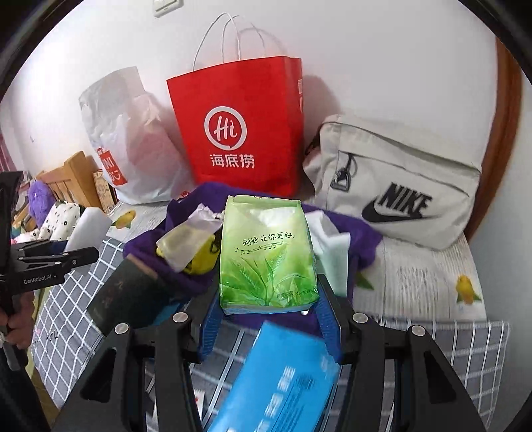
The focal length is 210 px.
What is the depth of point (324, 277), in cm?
10.9
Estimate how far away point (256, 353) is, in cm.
16.7
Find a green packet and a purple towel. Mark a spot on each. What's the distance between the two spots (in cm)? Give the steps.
Green packet: at (266, 255), depth ~ 11.3 cm
Purple towel: at (213, 195), depth ~ 41.0 cm
Offset in the image plane ~ 14.0 cm
Depth offset = 41.0 - 11.3 = 29.7 cm
Distance = sqrt(offset in the image plane**2 + depth offset**2) = sqrt(14.0**2 + 29.7**2) = 32.8 cm
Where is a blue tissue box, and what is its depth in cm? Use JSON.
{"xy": [281, 387], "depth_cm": 13.8}
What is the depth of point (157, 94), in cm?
40.9
